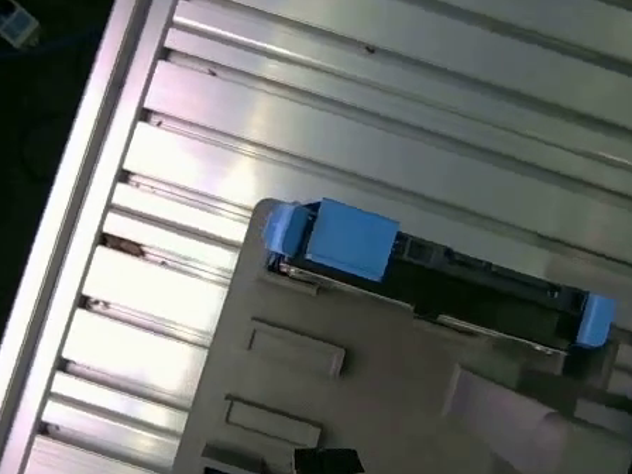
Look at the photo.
- What's the depth to the disk at <473, 291>? Give it in cm. Number only.
= 18.5
- In three-dimensional space, how far apart are the holder at <402, 397> and the surface at <446, 313>? Give it in cm. Number only.
= 15.7
- Work out how far the holder at <402, 397> is from the camera's viewpoint. Give it in cm. Number only.
= 32.6
- which is deeper the surface at <82, 16> or the surface at <76, 133>
= surface at <82, 16>
- delta depth the surface at <439, 92> vs the surface at <446, 313>? Give it in cm. Number only.
= 16.6
- Work out how far the surface at <371, 162> is from the camera's viewpoint. Give it in cm. Number only.
= 34.4
